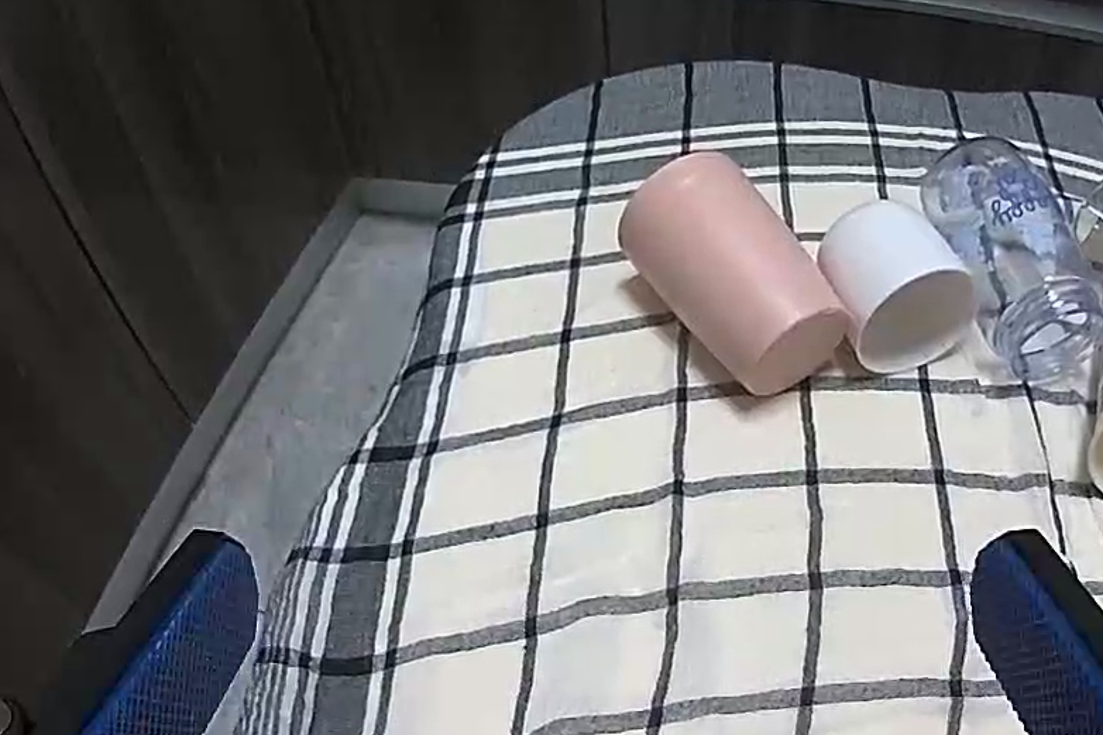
Prompt: How much is the width of the pink cup near (697, 229)?
A) 2.6 in
B) 3.9 in
Response: A) 2.6 in

Prompt: How far off is the pink cup near (697, 229) from the white cup near (909, 298)?
A) 2.7 in
B) 4.0 in
Response: B) 4.0 in

Prompt: I'm curious how long the pink cup near (697, 229) is.
A) 0.9 in
B) 2.7 in
C) 1.6 in
D) 4.7 in
Response: D) 4.7 in

